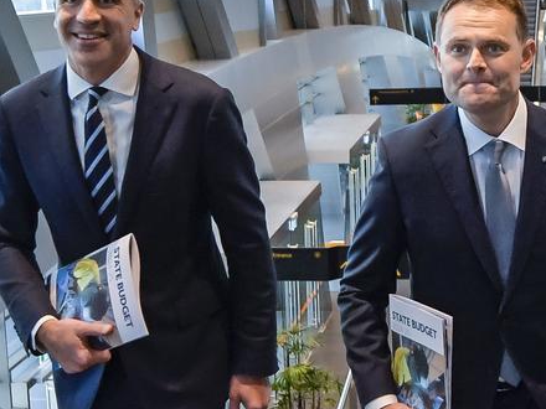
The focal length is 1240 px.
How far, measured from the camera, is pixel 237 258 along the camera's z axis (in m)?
2.75

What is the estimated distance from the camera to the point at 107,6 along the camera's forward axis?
2.58 meters

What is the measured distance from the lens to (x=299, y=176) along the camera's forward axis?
68.4 feet

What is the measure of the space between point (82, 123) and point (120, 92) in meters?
0.11

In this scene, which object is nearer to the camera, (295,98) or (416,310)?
(416,310)

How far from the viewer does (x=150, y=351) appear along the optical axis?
106 inches

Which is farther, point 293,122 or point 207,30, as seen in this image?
point 293,122

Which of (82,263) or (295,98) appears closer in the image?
(82,263)

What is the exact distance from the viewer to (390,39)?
99.4 feet

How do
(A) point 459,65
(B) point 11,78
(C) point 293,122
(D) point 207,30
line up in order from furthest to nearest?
(C) point 293,122 → (D) point 207,30 → (B) point 11,78 → (A) point 459,65

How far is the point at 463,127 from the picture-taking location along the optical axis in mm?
2607

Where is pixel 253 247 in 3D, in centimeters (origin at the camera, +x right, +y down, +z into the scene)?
(-4, 9, 274)

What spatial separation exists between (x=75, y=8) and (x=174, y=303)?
66 centimetres

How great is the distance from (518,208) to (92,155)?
899mm

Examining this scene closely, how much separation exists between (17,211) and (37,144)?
0.18 metres

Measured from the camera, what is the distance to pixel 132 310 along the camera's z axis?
8.39ft

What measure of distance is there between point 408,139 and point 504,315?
42 centimetres

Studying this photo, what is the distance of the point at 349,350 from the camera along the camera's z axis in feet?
8.77

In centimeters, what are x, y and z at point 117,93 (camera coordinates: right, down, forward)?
(-34, -24, 270)

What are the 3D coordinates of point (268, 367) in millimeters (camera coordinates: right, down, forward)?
(-9, 357, 2722)

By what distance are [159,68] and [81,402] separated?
2.44 feet

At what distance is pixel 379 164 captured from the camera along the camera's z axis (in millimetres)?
2637

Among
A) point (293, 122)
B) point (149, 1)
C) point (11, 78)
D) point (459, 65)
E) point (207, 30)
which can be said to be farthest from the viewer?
point (293, 122)
